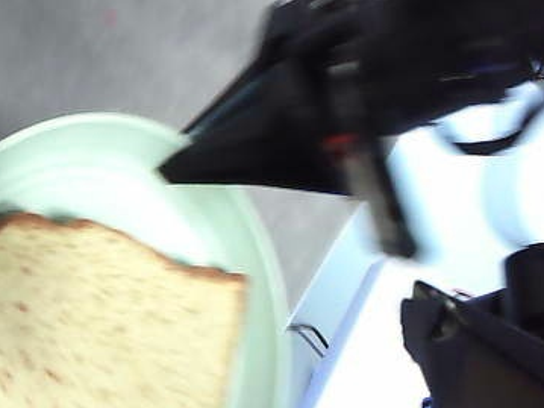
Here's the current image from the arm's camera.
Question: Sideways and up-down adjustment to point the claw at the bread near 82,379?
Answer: Left 0.035 m, then down 0.093 m

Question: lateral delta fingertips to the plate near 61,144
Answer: Left 0.046 m

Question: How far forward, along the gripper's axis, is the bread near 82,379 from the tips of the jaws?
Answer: 0.099 m

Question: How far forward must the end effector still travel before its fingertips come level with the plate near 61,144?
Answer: 0.146 m

